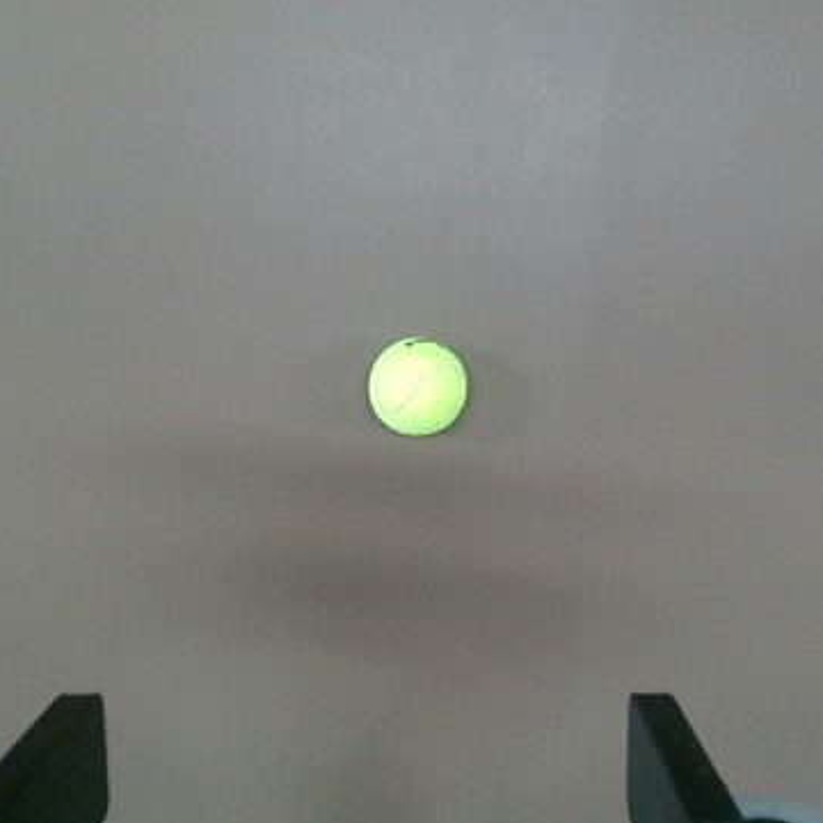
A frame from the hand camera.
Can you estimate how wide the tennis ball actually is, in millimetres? roughly 66 mm
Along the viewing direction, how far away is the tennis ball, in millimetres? roughly 587 mm
